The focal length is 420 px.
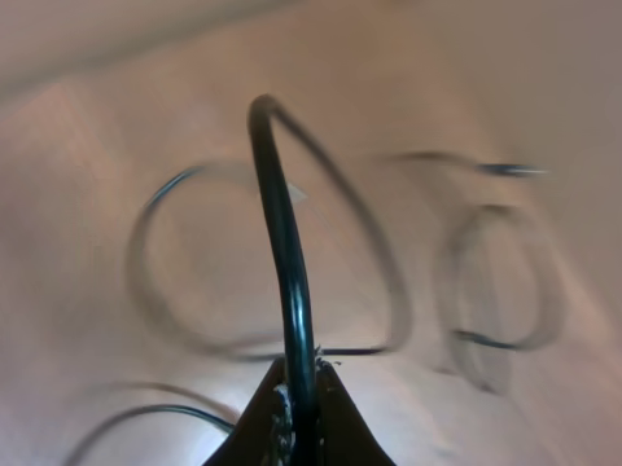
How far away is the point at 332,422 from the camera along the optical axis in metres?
0.065

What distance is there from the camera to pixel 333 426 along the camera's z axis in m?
0.064

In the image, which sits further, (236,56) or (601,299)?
(601,299)

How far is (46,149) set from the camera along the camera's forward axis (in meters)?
0.362

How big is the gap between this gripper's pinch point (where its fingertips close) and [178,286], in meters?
0.290

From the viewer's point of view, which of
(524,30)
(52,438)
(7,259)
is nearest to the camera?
(52,438)

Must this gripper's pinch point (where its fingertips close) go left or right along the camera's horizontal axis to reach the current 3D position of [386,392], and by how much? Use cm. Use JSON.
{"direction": "right", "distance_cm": 7.1}

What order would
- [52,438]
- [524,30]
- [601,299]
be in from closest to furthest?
[52,438], [524,30], [601,299]

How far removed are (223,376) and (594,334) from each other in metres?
0.411

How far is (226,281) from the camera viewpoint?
1.228 ft

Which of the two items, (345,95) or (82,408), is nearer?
(82,408)

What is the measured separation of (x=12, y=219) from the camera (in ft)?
1.112

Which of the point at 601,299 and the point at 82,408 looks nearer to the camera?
the point at 82,408

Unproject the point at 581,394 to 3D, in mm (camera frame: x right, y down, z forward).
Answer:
(288, 172, 445)

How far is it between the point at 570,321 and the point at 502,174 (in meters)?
0.183

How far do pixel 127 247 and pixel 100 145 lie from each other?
98mm

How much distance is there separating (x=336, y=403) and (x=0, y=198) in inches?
14.87

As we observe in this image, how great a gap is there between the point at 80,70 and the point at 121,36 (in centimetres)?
5.2

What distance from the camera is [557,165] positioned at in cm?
44.7

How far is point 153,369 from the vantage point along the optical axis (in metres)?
0.338

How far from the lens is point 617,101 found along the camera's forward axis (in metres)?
0.378

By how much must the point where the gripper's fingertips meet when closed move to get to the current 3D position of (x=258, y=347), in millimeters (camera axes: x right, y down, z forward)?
(-44, 66, 271)

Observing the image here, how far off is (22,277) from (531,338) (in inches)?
19.07

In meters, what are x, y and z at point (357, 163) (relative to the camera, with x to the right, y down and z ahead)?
(0.049, -0.073, 0.447)

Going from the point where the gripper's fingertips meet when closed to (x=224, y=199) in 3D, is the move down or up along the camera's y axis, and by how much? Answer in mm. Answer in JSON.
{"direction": "up", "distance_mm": 65}

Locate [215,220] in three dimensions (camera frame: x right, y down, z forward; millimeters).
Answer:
(-88, -11, 387)

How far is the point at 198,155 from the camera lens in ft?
1.313
